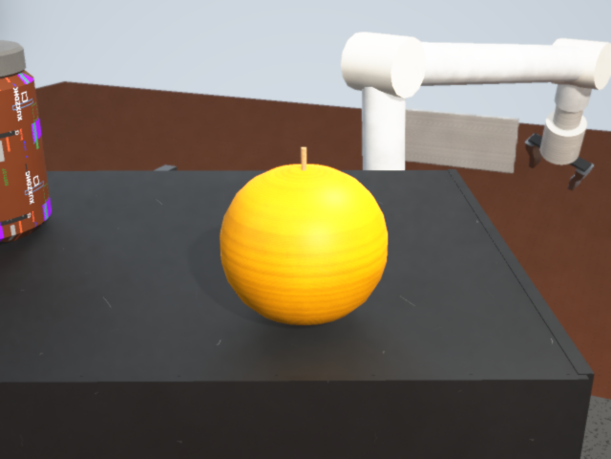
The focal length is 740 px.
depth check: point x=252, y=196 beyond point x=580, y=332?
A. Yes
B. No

B.

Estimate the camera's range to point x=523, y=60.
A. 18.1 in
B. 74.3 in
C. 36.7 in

C.

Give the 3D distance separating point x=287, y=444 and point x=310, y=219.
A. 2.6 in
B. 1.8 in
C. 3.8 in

C.

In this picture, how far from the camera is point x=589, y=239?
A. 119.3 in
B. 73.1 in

A.

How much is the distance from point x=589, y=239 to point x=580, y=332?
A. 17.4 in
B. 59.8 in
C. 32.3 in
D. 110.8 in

C.

